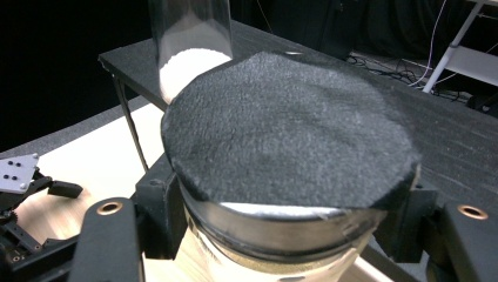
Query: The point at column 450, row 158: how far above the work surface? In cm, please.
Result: 0.0 cm.
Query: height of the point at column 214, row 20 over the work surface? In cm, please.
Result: 7.6 cm.
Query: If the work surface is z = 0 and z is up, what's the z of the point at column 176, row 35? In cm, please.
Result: 6.7 cm.
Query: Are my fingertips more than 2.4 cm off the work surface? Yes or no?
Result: Yes.
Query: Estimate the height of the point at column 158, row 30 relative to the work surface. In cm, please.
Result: 6.9 cm.
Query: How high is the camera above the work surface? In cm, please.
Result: 13.6 cm.
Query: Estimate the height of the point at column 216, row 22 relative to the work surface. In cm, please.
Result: 7.4 cm.
